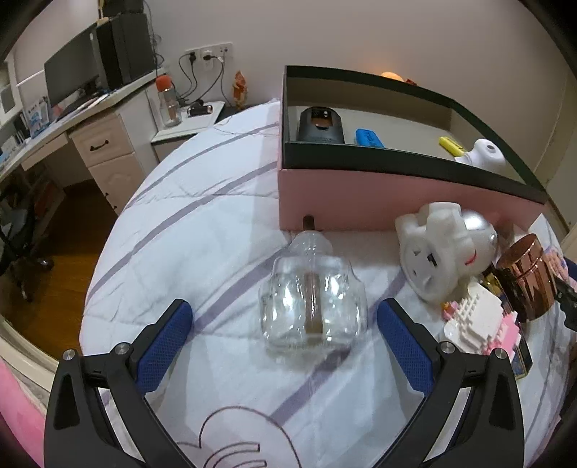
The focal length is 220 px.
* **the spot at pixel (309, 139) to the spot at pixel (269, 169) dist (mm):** 46
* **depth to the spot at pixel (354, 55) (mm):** 830
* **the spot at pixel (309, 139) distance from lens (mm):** 177
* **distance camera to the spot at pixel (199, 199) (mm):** 148
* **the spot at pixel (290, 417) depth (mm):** 71
